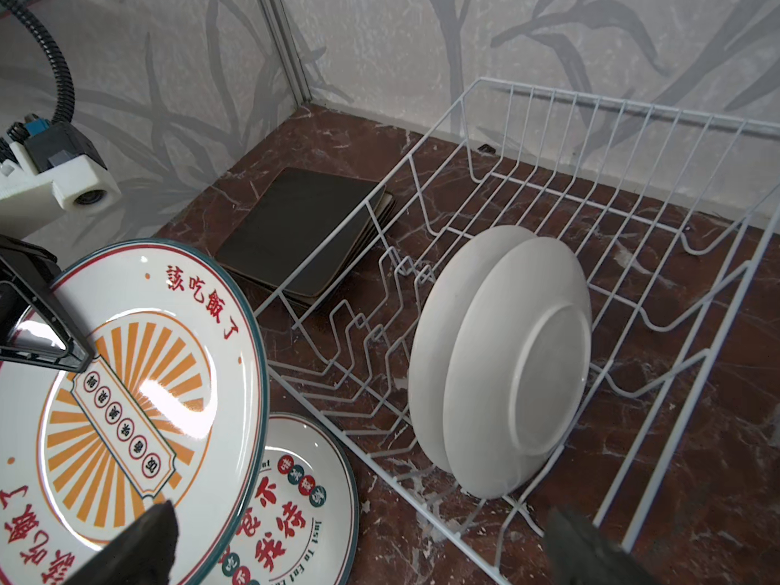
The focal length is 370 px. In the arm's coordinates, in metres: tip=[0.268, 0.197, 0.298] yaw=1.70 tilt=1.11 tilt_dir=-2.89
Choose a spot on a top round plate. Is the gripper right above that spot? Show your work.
Top round plate: at (94, 444)
Going straight down, the gripper lands at: (434, 575)
Offset right in the image ~ -0.180 m
Offset up in the image ~ 0.058 m
Image right, in the arm's axes = (cos(yaw), sin(yaw)) = (cos(1.70), sin(1.70)) = (-0.129, 0.992)
Image up, in the arm's axes = (-sin(yaw), cos(yaw)) = (-0.992, -0.129)
Move = offset right * image right + offset up * image up = -0.180 * (-0.129, 0.992) + 0.058 * (-0.992, -0.129) = (-0.034, -0.186) m
New position = tip + move = (0.268, 0.197) + (-0.034, -0.186) = (0.234, 0.011) m
Distance to move = sqrt((-0.034)**2 + (-0.186)**2) = 0.189 m
Lined up (within 0.02 m)? 0.189 >= 0.02, so no
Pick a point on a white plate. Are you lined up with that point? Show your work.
White plate: at (475, 259)
Going straight down, the gripper lands at: (434, 575)
Offset right in the image ~ 0.064 m
Offset up in the image ~ 0.166 m
Image right, in the arm's axes = (cos(yaw), sin(yaw)) = (cos(1.70), sin(1.70)) = (-0.129, 0.992)
Image up, in the arm's axes = (-sin(yaw), cos(yaw)) = (-0.992, -0.129)
Move = offset right * image right + offset up * image up = 0.064 * (-0.129, 0.992) + 0.166 * (-0.992, -0.129) = (-0.173, 0.042) m
New position = tip + move = (0.268, 0.197) + (-0.173, 0.042) = (0.095, 0.239) m
Distance to move = sqrt((-0.173)**2 + 0.042**2) = 0.178 m
Lined up (within 0.02 m)? 0.178 >= 0.02, so no
